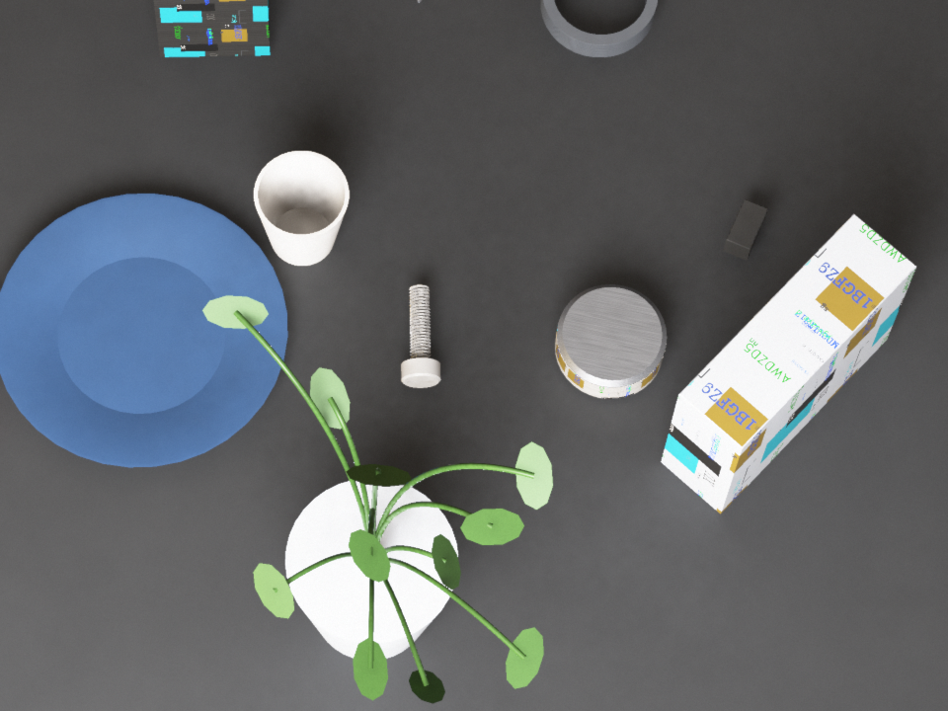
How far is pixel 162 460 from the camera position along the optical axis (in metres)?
2.677

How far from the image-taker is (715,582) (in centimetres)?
267.7

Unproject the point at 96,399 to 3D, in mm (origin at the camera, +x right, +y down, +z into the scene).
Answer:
(-291, 34, 2707)

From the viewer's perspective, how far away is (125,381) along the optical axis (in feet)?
8.900

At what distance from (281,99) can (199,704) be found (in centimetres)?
50.1

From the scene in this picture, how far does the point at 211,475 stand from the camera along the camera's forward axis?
8.834 ft

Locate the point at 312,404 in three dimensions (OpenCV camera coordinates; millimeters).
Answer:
(-109, 33, 2372)

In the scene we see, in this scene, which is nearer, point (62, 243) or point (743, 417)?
point (743, 417)

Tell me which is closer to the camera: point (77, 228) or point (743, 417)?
point (743, 417)

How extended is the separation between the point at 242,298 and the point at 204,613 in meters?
0.380

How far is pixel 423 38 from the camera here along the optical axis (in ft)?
9.282

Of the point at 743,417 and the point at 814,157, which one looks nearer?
the point at 743,417

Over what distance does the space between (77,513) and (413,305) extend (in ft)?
0.999

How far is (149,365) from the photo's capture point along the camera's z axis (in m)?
2.718

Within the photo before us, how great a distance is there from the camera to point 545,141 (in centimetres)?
280.1

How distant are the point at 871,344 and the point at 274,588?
53.8 cm

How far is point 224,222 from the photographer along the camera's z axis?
9.014 ft
